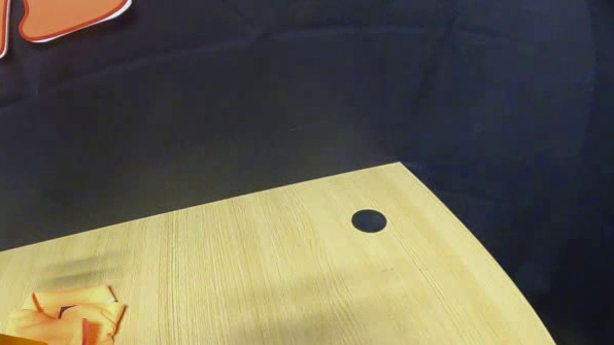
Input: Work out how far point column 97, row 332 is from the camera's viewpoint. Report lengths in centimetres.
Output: 28.9 cm
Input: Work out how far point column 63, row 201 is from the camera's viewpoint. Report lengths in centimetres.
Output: 45.0 cm
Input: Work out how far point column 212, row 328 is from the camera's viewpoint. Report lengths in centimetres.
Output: 31.8 cm
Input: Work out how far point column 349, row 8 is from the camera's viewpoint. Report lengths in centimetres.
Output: 39.0 cm
